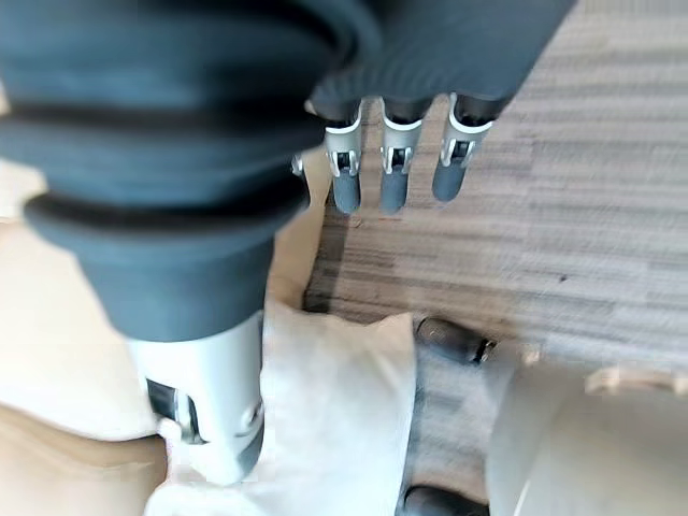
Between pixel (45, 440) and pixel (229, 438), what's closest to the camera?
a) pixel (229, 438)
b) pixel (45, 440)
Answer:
a) pixel (229, 438)
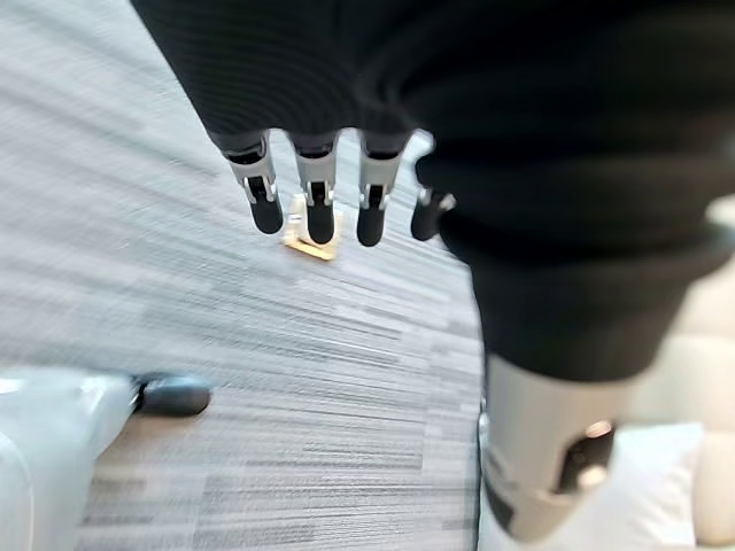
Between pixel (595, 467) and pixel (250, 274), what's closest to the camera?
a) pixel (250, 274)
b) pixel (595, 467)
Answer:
b) pixel (595, 467)
